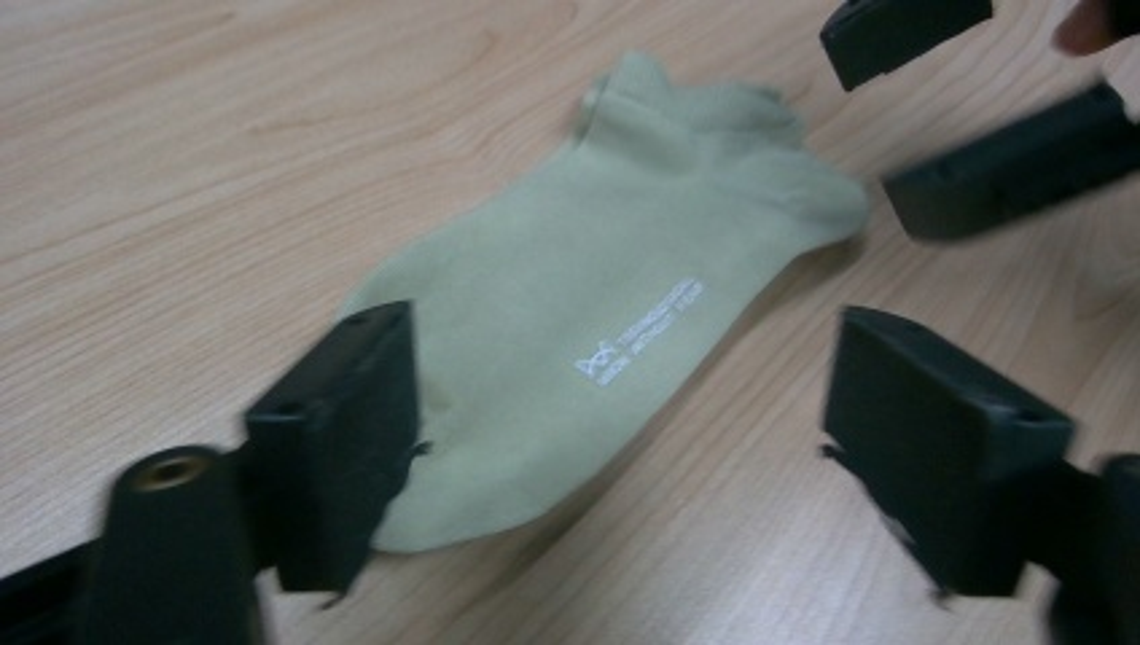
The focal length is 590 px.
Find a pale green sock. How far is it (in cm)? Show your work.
Pixel: (584, 286)
Endpoints: (475, 209), (654, 406)
Size in pixels = sqrt((654 - 475)^2 + (406 - 209)^2) = 266 px
Actual size ≈ 7.8 cm
Depth = focal length * actual size / size in pixels = 590 * 7.8 / 266 = 17.3 cm
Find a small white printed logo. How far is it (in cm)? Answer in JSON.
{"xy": [614, 356], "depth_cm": 15.9}
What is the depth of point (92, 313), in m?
0.149
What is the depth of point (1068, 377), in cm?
18.3
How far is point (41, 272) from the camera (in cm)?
15.3
